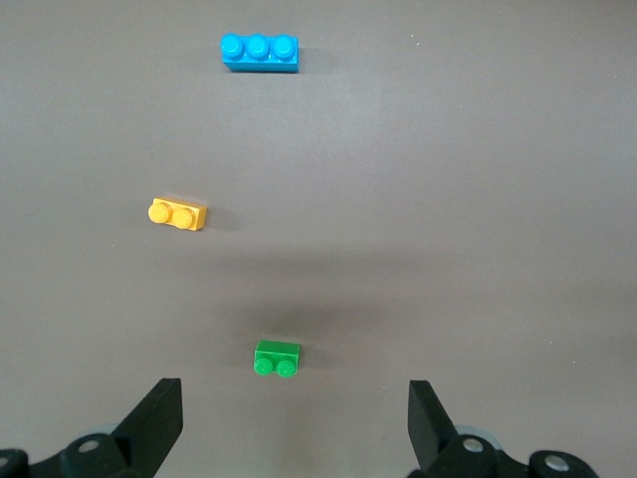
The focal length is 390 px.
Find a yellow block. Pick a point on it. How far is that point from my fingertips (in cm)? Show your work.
Where the fingertips would meet: at (297, 389), depth: about 16.4 cm
Yellow block: at (184, 214), depth: about 51.0 cm
Ahead = object depth - fingertip depth = 51.0 - 16.4 = 34.6 cm
Right of the fingertips: about -17.1 cm
Down from the fingertips: about -10.0 cm
Straight-line distance = sqrt(ahead^2 + right^2 + down^2) = sqrt(34.6^2 + (-17.1)^2 + (-10.0)^2) = 39.9 cm
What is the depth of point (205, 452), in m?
0.632
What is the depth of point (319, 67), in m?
0.516
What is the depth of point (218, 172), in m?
0.543
